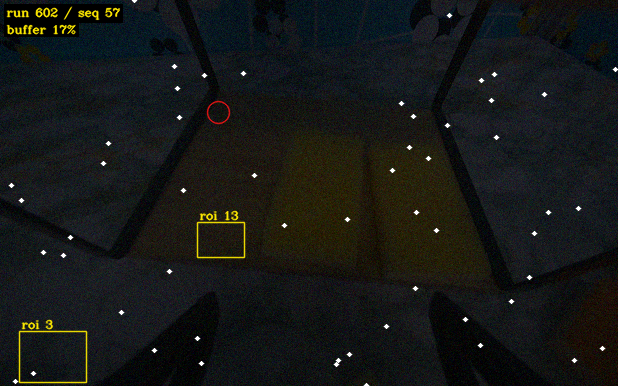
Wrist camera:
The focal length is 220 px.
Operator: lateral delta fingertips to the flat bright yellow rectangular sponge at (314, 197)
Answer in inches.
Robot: left by 0.2 inches
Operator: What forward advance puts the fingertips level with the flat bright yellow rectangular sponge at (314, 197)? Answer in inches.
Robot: 3.3 inches
